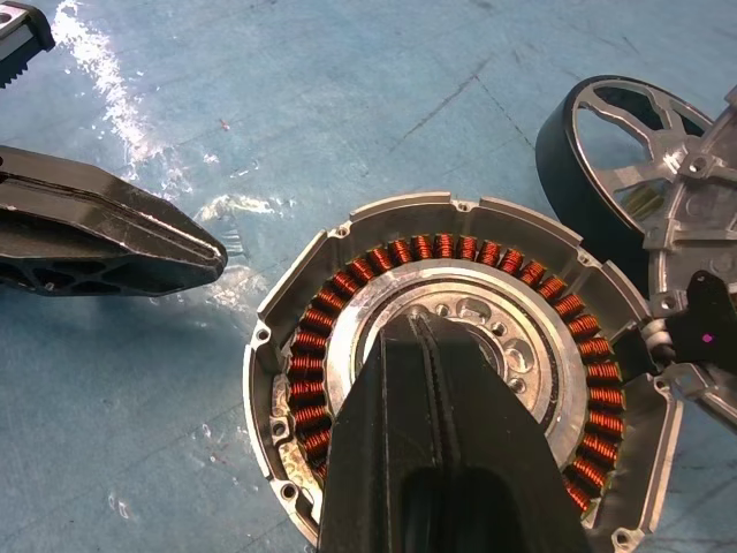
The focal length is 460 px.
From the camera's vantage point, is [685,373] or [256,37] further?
[256,37]

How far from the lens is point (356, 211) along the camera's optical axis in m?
0.120

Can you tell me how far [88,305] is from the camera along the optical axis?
0.145m

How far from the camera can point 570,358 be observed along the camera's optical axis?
0.109 m

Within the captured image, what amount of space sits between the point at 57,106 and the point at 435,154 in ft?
0.538

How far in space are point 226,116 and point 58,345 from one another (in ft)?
0.358

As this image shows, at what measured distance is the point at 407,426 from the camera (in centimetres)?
6.3

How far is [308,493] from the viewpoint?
97 mm

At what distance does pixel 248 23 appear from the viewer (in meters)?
0.226

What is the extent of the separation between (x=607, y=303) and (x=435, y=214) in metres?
0.050

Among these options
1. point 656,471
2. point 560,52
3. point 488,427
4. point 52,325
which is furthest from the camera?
point 560,52

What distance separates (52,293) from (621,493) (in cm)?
14.4

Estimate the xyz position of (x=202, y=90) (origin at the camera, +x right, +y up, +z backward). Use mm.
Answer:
(-71, 84, -200)

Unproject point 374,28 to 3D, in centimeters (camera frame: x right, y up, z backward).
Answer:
(0.6, 12.6, -22.7)

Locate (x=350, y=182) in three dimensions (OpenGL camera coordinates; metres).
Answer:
(-0.005, 0.037, -0.174)

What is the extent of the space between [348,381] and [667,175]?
11.1 cm

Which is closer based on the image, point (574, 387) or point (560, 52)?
point (574, 387)

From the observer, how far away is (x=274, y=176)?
17.4 cm

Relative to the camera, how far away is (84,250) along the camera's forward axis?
104 mm

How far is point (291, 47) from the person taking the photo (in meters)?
0.217

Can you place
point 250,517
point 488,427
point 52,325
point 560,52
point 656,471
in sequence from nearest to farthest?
1. point 488,427
2. point 656,471
3. point 250,517
4. point 52,325
5. point 560,52

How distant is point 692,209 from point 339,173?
0.374 ft

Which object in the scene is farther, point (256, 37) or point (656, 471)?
point (256, 37)
